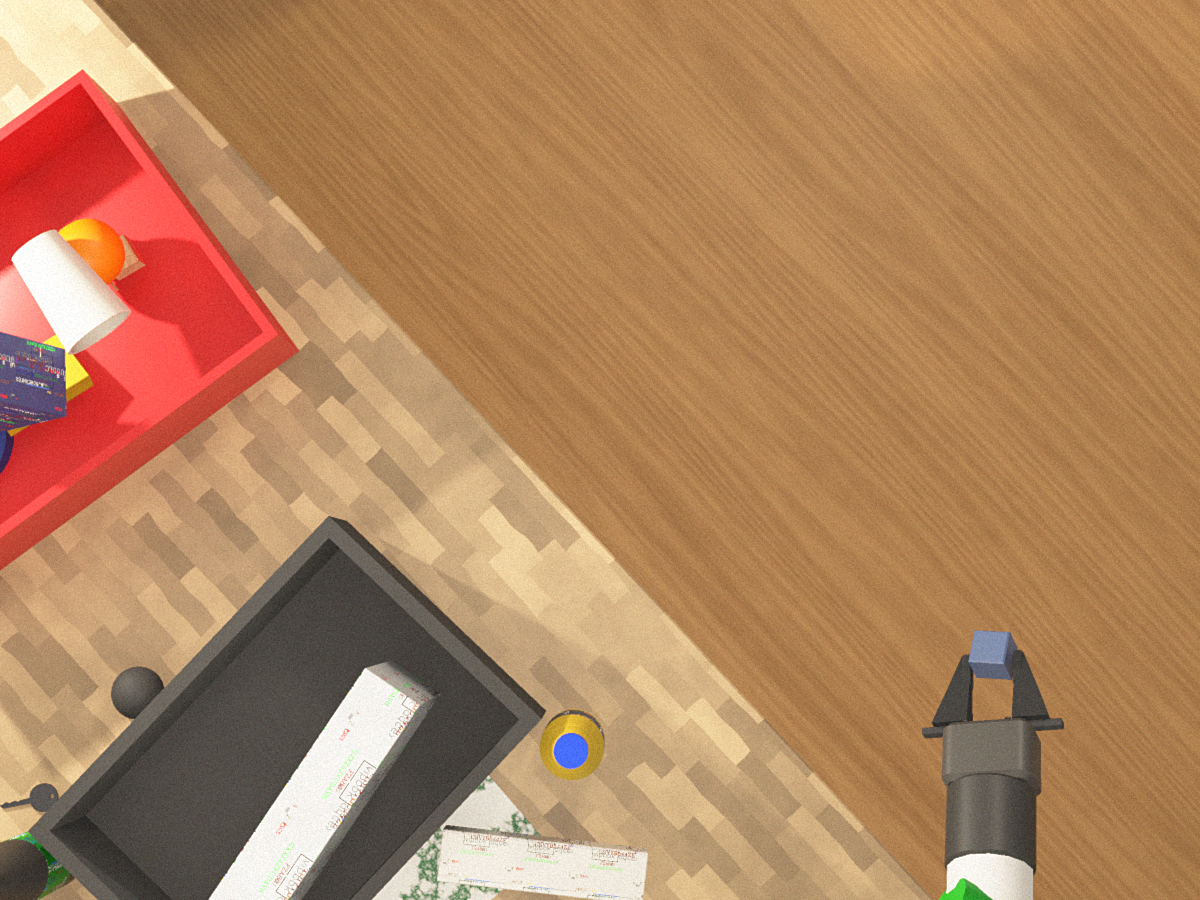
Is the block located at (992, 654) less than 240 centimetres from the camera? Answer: Yep.
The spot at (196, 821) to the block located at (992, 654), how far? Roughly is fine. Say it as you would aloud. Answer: Seventy-six centimetres.
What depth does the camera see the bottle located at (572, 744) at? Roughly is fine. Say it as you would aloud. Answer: One hundred sixty-nine centimetres.
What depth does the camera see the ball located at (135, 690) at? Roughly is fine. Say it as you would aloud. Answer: One hundred seventy-eight centimetres.
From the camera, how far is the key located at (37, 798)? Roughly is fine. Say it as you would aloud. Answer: One hundred eighty-two centimetres.
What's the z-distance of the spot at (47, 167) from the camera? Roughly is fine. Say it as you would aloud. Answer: One hundred eighty-six centimetres.
